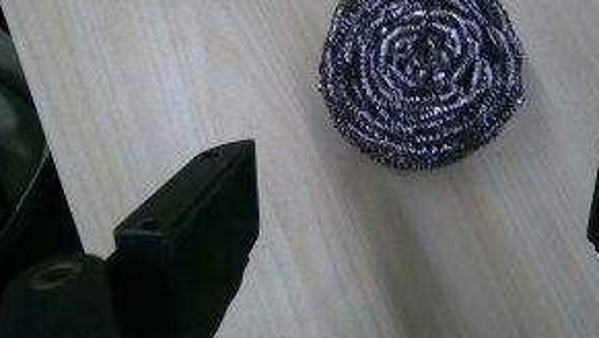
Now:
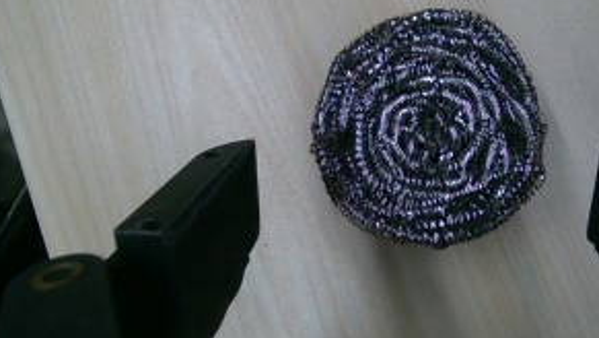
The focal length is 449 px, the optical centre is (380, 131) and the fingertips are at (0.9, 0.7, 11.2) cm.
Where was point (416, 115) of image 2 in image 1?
[411, 44]
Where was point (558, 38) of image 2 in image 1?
out of view
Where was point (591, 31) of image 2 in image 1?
out of view
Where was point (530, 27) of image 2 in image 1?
out of view
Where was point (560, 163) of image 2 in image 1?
[540, 101]
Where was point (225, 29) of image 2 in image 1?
[233, 2]
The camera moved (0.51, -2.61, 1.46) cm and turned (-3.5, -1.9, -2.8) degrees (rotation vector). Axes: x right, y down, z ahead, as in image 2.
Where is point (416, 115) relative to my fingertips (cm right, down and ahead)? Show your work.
Same point in image 1: (411, 44)
Lens distortion: small
Corrected for the turn = (411, 44) rotated by (3.5, 1.9, 2.8) degrees = (431, 17)
Shift in y = 17 - 115 = -98 px
Pixels from centre = 17 - 131 = -114 px
Depth = (focal length · move down - pixels from centre · move ahead) / shift = (449 · (-2.61) - (-114) · 1.46) / (-98) = (-1171.89 - (-166.44)) / (-98) = -1005.45 / (-98) = 10.3 cm
Right of the camera = (x - centre x) · depth / focal length = (416 - 380) · 10.3 / 449 = 0.8 cm
Down from the camera = (y - centre y) · depth / focal length = (115 - 131) · 10.3 / 449 = -0.4 cm
From the fingertips = (right, down, depth) - fingertips = (0.8, -0.4, 10.3) - (0.9, 0.7, 11.2) = (-0.1, -1.1, -0.9) cm
Would the fingertips close on that exact spot? maybe
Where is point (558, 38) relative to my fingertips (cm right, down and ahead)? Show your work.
Same point in image 1: out of view, so can't triangulate
Depth ≈ 13.9 cm
Right of the camera = (x - centre x) · depth / focal length = (558 - 380) · 13.9 / 449 = 5.5 cm
Down from the camera = (y - centre y) · depth / focal length = (38 - 131) · 13.9 / 449 = -2.9 cm
From the fingertips = (right, down, depth) - fingertips = (5.5, -2.9, 13.9) - (0.9, 0.7, 11.2) = (4.6, -3.6, 2.7) cm
Would the fingertips close on that exact spot? no
